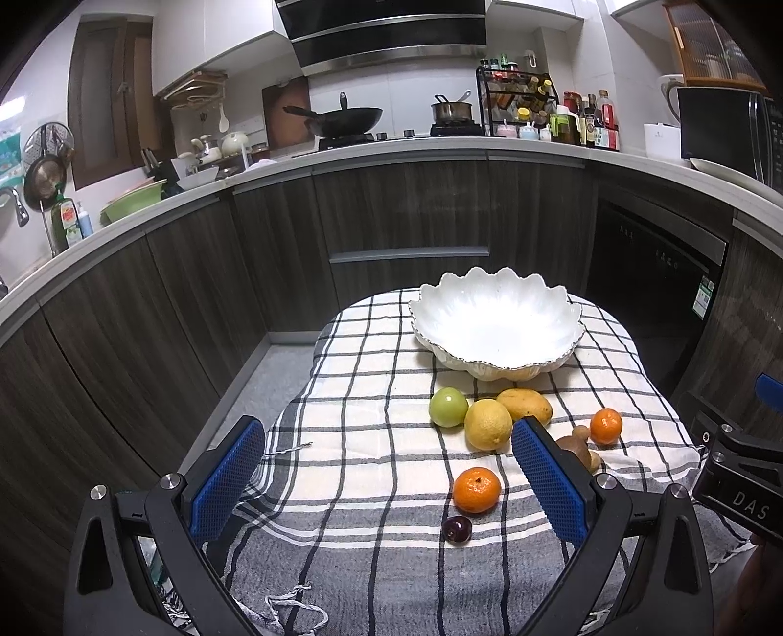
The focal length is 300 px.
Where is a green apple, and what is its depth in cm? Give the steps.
Position in the image: (447, 405)
Edge pixels: (441, 426), (455, 388)
Size in pixels = √((455 − 441)² + (426 − 388)²) = 40 px
True size ≈ 4.8 cm
Depth = focal length × true size ÷ size in pixels = 300 × 4.8 ÷ 40 = 36.0 cm
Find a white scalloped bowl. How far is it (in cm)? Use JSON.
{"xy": [488, 325], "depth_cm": 51.5}
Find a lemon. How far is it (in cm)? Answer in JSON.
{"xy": [488, 420], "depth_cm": 30.0}
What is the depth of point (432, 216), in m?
0.958
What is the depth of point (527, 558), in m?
0.201
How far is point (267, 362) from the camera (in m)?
1.296
